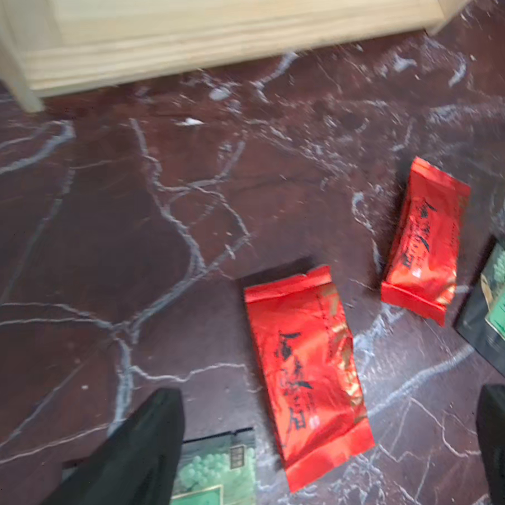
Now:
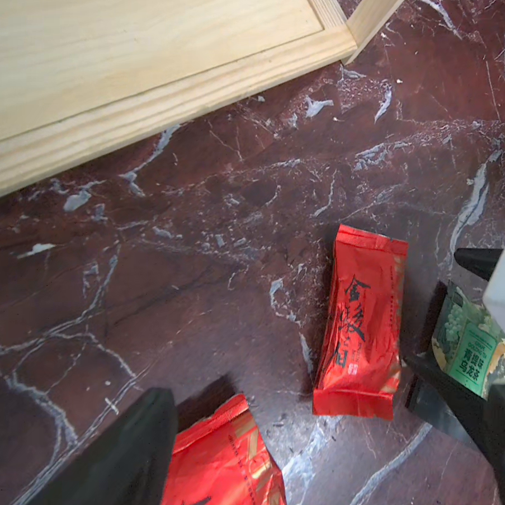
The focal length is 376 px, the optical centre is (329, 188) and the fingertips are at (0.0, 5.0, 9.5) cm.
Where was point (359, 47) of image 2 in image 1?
[445, 18]
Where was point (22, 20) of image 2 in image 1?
out of view
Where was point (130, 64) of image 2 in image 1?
out of view
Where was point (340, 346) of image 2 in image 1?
[408, 251]
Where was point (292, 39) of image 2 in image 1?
[393, 1]
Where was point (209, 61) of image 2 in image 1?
[330, 5]
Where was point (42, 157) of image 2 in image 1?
[210, 49]
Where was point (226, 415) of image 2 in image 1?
[314, 281]
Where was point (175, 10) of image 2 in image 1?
out of view
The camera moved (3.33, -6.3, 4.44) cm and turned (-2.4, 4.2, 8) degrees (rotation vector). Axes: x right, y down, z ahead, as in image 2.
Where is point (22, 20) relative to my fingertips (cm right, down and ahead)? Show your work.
Match in image 1: out of view, so can't triangulate
Depth ~ 18.5 cm
Right of the camera ~ -15.2 cm
Down from the camera ~ -7.8 cm
From the fingertips = (right, down, depth) - fingertips = (-15.2, -7.8, 18.5) - (0.0, 5.0, 9.5) = (-15.2, -12.8, 9.0) cm
Between the fingers? no
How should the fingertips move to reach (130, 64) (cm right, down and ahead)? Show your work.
Match in image 1: out of view, so can't triangulate
Depth ~ 20.3 cm
Right of the camera ~ -10.8 cm
Down from the camera ~ -6.3 cm
From the fingertips = (right, down, depth) - fingertips = (-10.8, -6.3, 20.3) - (0.0, 5.0, 9.5) = (-10.8, -11.3, 10.8) cm
Between the fingers? no
